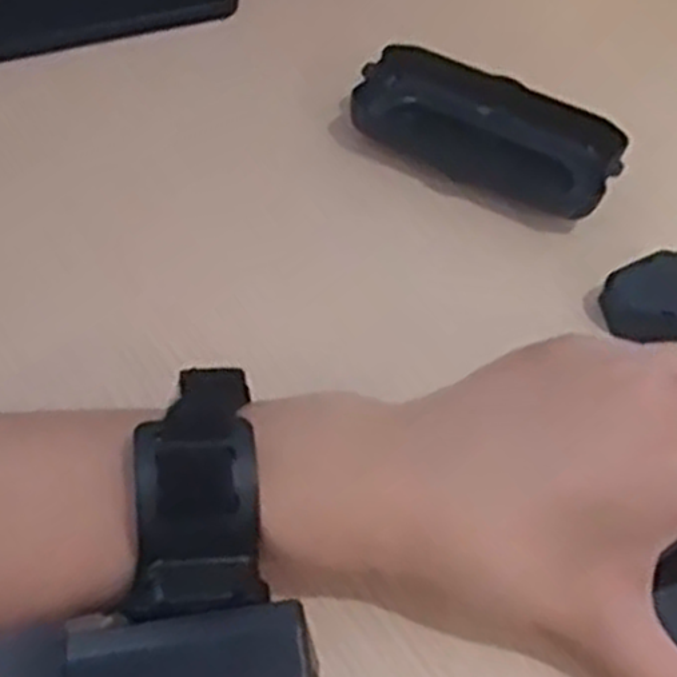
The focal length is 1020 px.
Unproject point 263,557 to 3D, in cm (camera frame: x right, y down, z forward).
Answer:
(-2.3, 6.4, 31.2)

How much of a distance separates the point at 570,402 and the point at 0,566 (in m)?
0.173

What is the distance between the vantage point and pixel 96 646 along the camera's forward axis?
294mm

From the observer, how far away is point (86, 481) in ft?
1.009

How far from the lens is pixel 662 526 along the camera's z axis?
30.5cm

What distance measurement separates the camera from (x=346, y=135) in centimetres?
45.8

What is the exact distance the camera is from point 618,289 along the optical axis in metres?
0.413

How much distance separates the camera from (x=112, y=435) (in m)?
0.315

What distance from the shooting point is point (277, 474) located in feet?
0.992

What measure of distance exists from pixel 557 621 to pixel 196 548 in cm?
10.7

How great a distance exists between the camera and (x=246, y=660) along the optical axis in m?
0.292

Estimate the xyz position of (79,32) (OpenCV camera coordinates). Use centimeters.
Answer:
(-12.4, -14.7, 46.6)

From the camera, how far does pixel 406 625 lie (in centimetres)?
34.3

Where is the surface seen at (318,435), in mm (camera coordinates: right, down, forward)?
(-7, 29, 317)
